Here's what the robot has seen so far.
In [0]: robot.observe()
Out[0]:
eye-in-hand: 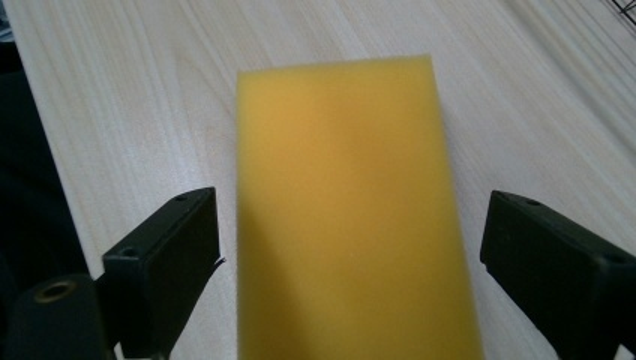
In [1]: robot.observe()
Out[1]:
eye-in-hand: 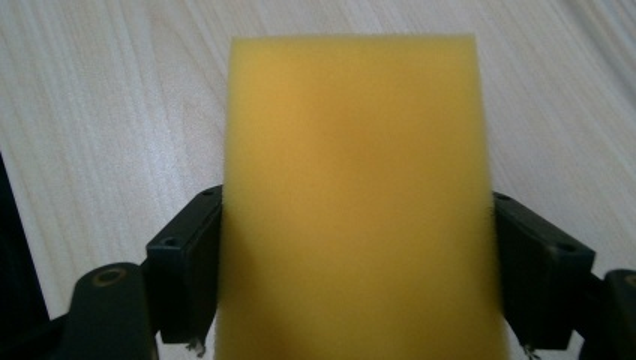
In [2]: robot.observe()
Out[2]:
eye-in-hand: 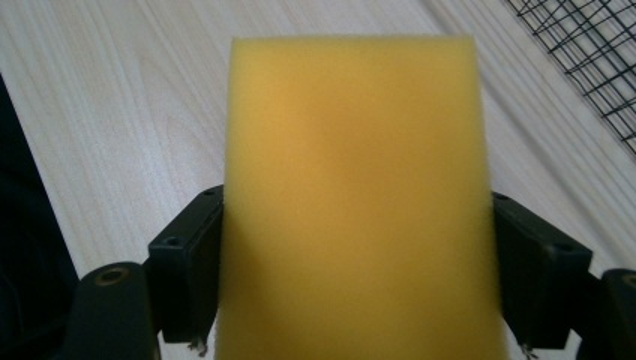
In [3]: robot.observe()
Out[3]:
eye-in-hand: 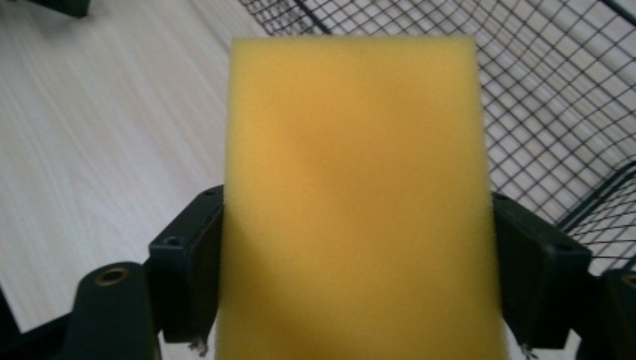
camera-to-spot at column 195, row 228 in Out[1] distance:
7.2 centimeters.
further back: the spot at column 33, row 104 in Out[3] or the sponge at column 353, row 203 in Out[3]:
The spot at column 33, row 104 in Out[3].
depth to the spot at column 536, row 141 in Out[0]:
13.5 centimeters.
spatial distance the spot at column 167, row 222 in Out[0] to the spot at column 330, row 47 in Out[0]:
11.3 centimeters.
